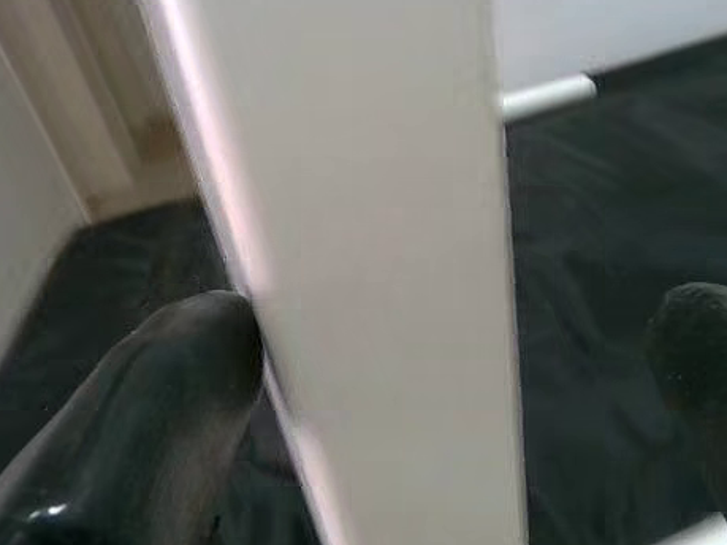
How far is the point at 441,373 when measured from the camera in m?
0.089

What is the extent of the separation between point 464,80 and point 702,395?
2.04 inches

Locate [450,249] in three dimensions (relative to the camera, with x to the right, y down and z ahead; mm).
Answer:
(11, -3, 81)

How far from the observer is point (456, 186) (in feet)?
0.253

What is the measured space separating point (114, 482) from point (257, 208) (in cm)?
3.3

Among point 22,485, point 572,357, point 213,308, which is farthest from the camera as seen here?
point 572,357

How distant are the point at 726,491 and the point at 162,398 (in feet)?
0.230

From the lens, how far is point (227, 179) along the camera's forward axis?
0.245 feet

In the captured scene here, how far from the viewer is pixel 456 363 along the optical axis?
0.089m

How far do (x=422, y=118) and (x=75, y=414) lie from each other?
0.157 ft

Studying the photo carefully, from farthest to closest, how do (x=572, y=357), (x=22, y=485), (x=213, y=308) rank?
(x=572, y=357) → (x=213, y=308) → (x=22, y=485)

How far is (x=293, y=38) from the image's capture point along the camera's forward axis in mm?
68

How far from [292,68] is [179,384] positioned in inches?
1.43

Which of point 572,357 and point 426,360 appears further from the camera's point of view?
point 572,357

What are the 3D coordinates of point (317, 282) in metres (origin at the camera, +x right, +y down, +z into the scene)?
(-0.006, 0.001, 0.082)

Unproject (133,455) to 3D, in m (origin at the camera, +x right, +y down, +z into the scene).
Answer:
(-0.022, 0.017, 0.063)

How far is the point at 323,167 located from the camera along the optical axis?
0.244ft

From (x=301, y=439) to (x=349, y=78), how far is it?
0.170ft

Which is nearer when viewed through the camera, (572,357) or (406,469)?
(406,469)

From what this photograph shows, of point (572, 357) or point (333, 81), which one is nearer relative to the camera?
point (333, 81)

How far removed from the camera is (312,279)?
8.1cm

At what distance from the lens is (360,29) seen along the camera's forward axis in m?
0.069

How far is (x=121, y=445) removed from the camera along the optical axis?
6.2cm
